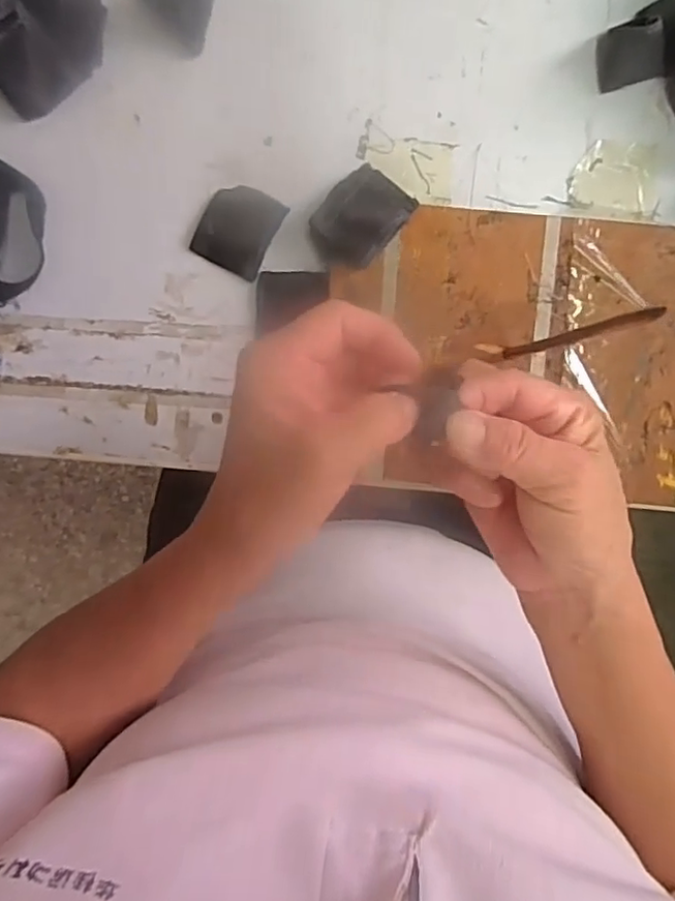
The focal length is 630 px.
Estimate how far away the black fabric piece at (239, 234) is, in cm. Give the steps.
Edges: (257, 190), (218, 267)
True size ≈ 5.7 cm
Size in the image = √((257 − 218)² + (267 − 190)²) = 86 px
Distance from the camera = focal length × true size / size in the image = 630 × 5.7 / 86 = 41.8 cm
